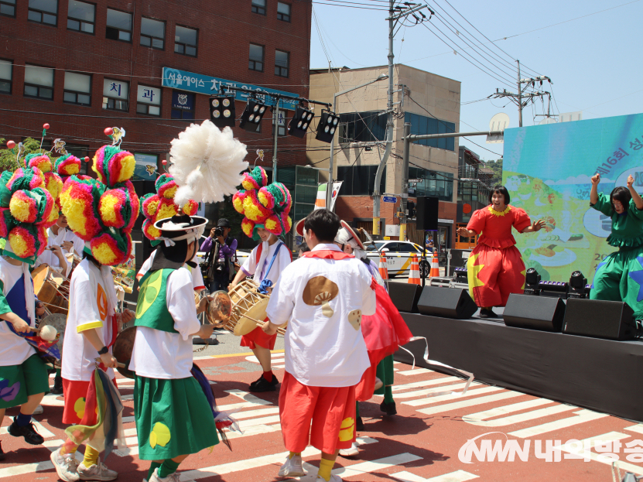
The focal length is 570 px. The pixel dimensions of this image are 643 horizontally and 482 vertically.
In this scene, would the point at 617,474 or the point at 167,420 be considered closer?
the point at 167,420

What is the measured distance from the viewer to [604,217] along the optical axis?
40.1 feet

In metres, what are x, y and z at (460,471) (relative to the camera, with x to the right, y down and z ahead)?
(1.00, 1.65, 4.12)

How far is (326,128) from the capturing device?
21.6 m

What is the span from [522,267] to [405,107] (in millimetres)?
33176

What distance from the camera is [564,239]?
41.9 feet

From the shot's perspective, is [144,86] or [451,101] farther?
[451,101]

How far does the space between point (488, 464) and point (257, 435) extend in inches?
71.8

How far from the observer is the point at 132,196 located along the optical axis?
12.4ft

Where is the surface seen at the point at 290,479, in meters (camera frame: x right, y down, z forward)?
(-0.21, 1.59, 3.82)

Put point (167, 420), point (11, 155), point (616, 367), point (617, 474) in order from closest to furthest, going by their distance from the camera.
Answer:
1. point (167, 420)
2. point (617, 474)
3. point (616, 367)
4. point (11, 155)

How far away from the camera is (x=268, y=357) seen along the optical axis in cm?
596

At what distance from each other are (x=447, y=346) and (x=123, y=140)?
24.2 m

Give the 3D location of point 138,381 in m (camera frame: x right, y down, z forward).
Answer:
(-1.07, 0.82, 3.30)

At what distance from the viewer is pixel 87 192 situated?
3.57 metres

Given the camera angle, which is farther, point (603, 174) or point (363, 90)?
point (363, 90)

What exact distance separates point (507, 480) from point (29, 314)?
3596 mm

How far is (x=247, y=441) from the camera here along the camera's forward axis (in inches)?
179

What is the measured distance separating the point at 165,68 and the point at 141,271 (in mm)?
27100

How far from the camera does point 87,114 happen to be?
89.1 ft

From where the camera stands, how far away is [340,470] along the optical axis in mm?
4065

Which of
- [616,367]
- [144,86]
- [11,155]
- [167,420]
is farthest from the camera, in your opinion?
[144,86]

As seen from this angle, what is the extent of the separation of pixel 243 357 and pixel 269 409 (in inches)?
94.2
